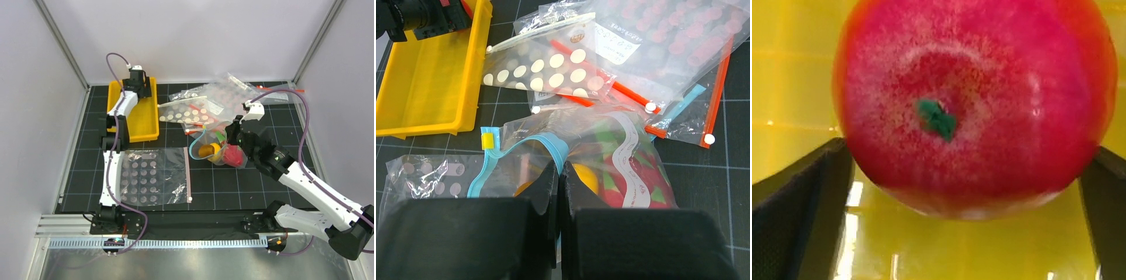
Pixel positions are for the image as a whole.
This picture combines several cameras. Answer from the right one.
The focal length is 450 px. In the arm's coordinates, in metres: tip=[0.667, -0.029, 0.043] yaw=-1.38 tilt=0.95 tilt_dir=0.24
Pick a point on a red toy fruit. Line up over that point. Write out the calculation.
Red toy fruit: pixel (974, 76)
Going straight down, the gripper lands at: (964, 149)
Error right in the picture ≈ 0.007 m
Error up in the picture ≈ 0.019 m
Picture right, in the arm's axes = (cos(yaw), sin(yaw)) = (cos(-1.38), sin(-1.38)) = (0.190, -0.982)
Picture up, in the arm's axes = (-sin(yaw), cos(yaw)) = (0.982, 0.190)
Move = error right * picture right + error up * picture up = 0.007 * (0.190, -0.982) + 0.019 * (0.982, 0.190) = (0.020, -0.003) m
New position = tip + move = (0.667, -0.029) + (0.020, -0.003) = (0.687, -0.032) m
Length of the move = sqrt(0.020^2 + (-0.003)^2) = 0.02022 m
Lined up before moving (within 0.02 m)? 0.02022 >= 0.02, so no
